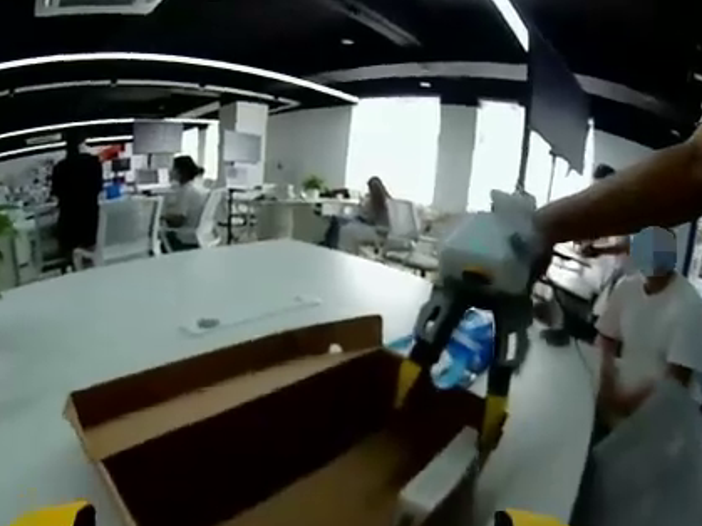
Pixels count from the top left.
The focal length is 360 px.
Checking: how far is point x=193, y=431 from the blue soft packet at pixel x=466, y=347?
43.3cm.

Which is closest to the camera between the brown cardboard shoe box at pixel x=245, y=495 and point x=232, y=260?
The brown cardboard shoe box at pixel x=245, y=495.

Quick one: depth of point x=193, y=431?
20.8cm.

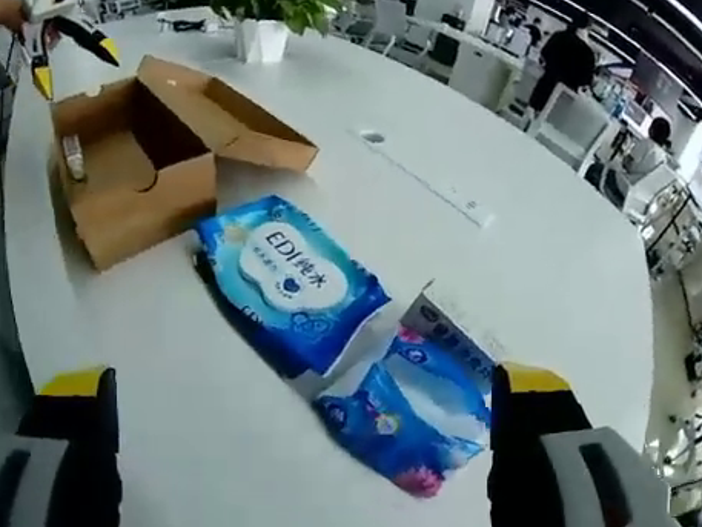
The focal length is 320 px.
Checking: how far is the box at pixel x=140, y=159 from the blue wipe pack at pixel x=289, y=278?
31.3cm.

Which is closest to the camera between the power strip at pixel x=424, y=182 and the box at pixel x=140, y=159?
The box.

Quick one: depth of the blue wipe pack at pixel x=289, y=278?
28.2cm.

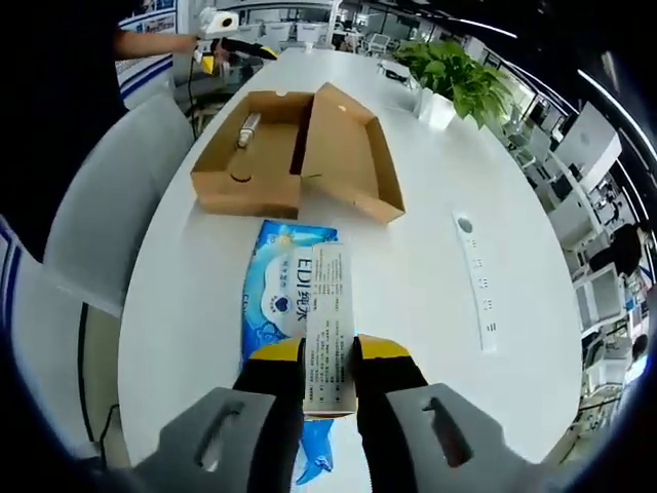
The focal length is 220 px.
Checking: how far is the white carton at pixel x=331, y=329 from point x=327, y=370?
2.5cm.

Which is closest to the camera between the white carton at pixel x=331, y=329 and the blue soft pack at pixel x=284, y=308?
The white carton.

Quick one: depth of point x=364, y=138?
43.9cm.

